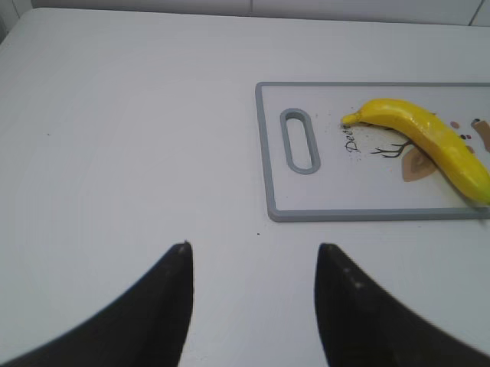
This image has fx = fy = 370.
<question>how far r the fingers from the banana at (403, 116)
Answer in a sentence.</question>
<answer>The straight-line distance between the gripper tips and the banana at (403, 116) is 40.0 cm.</answer>
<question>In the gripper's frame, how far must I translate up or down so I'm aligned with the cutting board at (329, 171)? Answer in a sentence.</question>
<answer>In the gripper's frame, the vertical correction needed to align with the cutting board at (329, 171) is 7.9 cm down.</answer>
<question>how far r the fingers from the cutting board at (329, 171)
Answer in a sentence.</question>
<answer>The straight-line distance between the gripper tips and the cutting board at (329, 171) is 33.1 cm.</answer>
